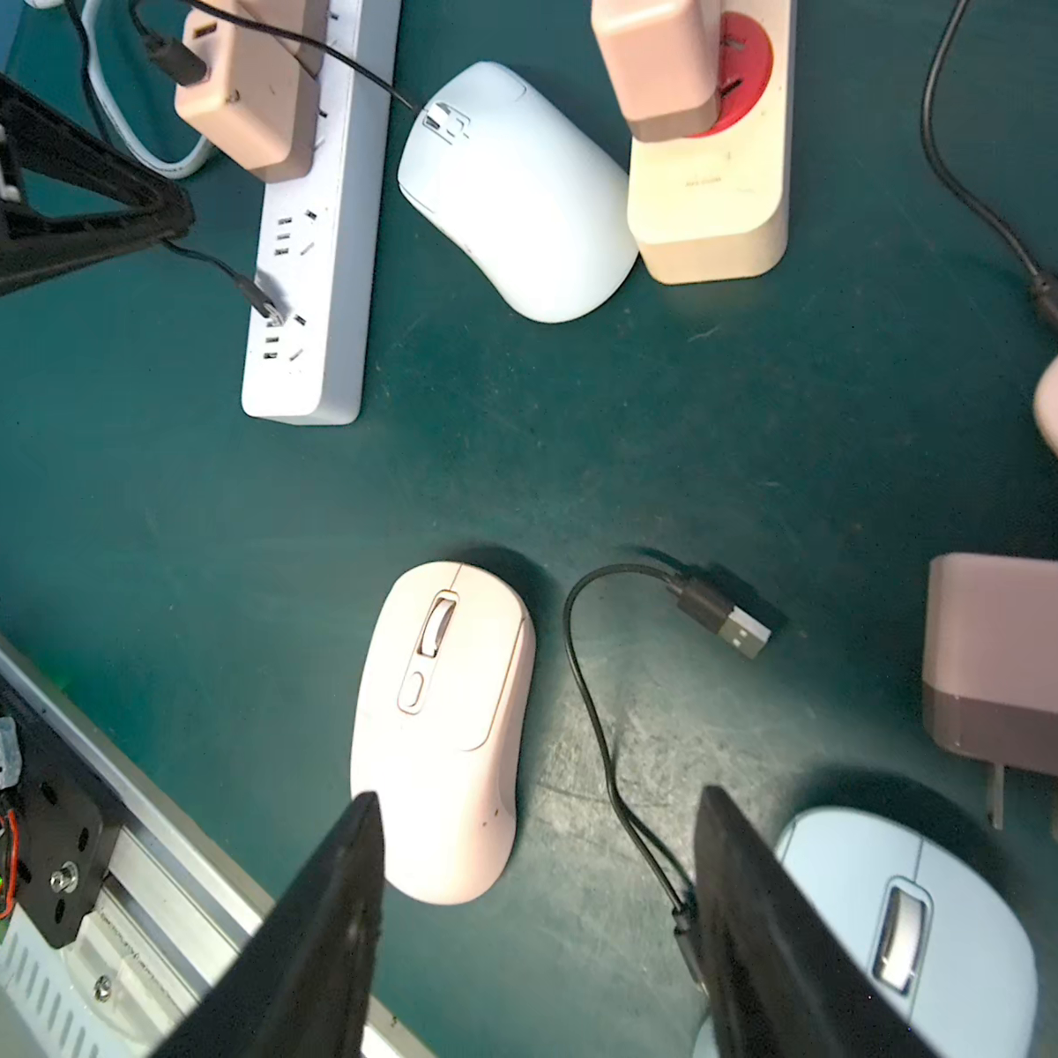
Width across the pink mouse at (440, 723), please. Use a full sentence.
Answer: For the pink mouse at (440, 723), the width is 2.3 in.
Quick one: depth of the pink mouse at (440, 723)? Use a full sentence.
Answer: From the look of it, the pink mouse at (440, 723) is 7.5 in from the camera.
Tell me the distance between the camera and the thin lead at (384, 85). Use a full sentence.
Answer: In this image, the depth of the thin lead at (384, 85) is roughly 10.5 in.
